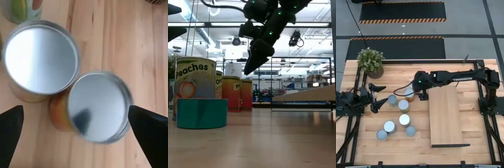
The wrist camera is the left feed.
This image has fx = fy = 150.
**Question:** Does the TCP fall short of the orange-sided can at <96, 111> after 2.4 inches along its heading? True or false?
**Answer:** false

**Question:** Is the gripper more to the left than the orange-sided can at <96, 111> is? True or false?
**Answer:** true

